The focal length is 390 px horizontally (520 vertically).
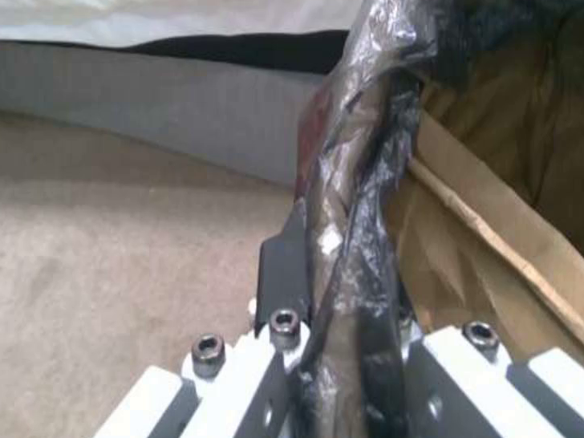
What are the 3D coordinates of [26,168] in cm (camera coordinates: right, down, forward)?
(-46.0, -6.6, 66.0)

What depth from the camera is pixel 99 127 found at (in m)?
0.72

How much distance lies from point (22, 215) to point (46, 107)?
0.568 ft

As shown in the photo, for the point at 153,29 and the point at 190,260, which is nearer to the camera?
the point at 153,29

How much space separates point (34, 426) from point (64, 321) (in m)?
0.11

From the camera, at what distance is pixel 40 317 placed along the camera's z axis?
1.767ft

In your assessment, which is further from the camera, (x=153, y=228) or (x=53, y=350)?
(x=153, y=228)

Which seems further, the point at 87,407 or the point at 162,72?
the point at 162,72

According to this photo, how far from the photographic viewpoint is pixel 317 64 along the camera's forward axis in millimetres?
554

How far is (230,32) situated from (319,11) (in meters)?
0.11

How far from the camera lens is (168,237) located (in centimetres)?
63.3

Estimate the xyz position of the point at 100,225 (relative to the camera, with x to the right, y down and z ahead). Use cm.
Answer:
(-31.0, 0.7, 62.6)

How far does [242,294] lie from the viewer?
0.59 meters

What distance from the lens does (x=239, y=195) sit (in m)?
0.69

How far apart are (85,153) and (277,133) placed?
1.178 feet

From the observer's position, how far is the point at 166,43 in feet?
1.93

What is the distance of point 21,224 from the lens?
0.60 metres

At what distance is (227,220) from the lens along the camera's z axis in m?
0.66

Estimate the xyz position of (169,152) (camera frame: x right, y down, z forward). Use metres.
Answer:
(-0.227, -0.094, 0.720)

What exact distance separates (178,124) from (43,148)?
0.820 feet

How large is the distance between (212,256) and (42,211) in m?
0.28
